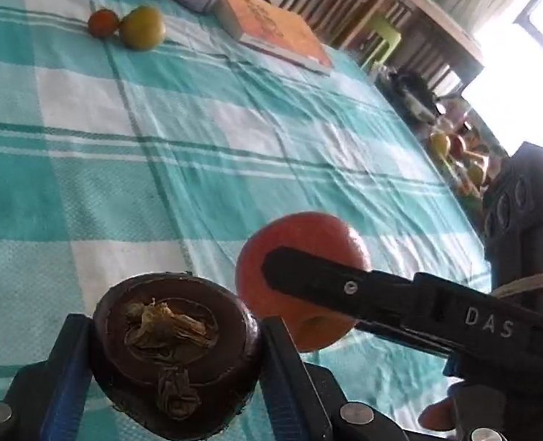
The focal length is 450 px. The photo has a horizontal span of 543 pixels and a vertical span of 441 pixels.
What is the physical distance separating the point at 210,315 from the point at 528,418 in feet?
0.452

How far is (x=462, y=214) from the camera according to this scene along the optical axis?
756mm

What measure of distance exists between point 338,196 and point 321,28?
6.655 feet

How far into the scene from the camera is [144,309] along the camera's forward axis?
0.102 metres

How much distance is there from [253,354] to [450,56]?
138.04 inches

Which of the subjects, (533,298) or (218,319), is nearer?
(218,319)

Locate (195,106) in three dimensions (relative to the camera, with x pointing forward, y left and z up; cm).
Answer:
(43.2, 7.3, 11.3)

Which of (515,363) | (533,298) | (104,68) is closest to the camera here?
(515,363)

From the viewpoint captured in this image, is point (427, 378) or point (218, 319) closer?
point (218, 319)

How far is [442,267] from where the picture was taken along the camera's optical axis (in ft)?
1.877

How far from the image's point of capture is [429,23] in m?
3.165

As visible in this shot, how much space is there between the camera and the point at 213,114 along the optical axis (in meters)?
0.444

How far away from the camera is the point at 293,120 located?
1.779 feet

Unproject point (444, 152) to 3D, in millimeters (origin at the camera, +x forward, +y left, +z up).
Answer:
(992, -409, 153)

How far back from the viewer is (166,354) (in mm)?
99

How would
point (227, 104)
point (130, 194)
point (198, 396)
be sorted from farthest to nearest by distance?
1. point (227, 104)
2. point (130, 194)
3. point (198, 396)

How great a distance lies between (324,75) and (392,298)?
0.642 meters

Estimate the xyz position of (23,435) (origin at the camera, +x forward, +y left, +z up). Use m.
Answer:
(0.064, 0.041, -0.039)

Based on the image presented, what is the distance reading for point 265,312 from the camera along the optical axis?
19.1 centimetres

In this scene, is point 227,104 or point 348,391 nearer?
point 348,391

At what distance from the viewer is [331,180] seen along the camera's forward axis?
1.671 ft

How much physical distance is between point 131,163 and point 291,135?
0.232 meters

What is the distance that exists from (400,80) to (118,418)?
3.469 feet
